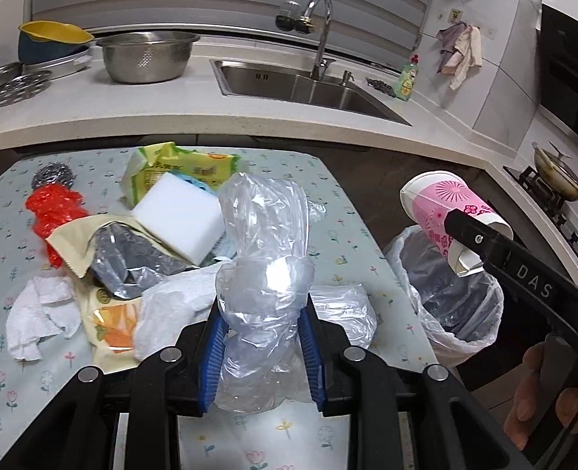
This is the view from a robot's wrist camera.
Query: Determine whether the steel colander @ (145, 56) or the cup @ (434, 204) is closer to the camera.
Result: cup
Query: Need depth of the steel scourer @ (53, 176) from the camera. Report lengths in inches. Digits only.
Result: 12.4
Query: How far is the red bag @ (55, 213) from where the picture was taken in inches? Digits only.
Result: 9.2
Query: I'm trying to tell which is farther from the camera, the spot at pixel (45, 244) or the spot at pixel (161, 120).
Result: spot at pixel (161, 120)
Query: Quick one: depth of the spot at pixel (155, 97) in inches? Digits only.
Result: 19.2
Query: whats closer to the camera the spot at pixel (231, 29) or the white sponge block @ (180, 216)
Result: white sponge block @ (180, 216)
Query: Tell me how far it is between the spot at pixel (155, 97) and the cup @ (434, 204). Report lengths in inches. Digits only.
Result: 21.7
